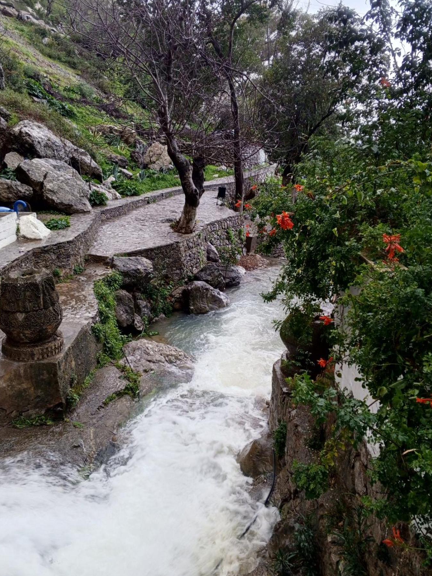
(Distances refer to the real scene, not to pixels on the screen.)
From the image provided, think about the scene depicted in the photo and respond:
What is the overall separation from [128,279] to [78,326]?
8.89 ft

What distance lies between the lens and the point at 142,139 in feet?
55.3

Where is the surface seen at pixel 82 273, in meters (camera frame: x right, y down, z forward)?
(-2.66, -0.30, 7.80)

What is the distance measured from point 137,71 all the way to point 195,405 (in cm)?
826

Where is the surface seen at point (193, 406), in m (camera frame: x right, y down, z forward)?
(-0.32, 1.67, 5.60)

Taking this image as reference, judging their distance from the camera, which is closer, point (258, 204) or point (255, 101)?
point (258, 204)

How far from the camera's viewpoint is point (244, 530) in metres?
3.75

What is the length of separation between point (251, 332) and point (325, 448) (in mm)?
5507

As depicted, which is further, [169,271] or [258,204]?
[169,271]

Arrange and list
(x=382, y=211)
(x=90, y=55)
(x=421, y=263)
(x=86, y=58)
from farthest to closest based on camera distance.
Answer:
1. (x=86, y=58)
2. (x=90, y=55)
3. (x=382, y=211)
4. (x=421, y=263)

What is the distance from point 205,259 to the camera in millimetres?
10794

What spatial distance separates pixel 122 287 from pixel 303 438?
519 cm

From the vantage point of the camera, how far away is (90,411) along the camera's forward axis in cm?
494

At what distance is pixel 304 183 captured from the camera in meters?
3.82

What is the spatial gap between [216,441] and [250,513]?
109 centimetres

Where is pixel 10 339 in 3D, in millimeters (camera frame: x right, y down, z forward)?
(-2370, 597, 4529)

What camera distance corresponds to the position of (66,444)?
433 cm

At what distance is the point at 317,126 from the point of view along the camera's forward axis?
15.3m

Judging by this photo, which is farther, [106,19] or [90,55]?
[90,55]

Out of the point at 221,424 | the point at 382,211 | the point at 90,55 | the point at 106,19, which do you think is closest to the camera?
the point at 382,211

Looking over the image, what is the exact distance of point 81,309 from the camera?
6152mm

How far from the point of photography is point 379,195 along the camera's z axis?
120 inches

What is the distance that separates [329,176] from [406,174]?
839 mm
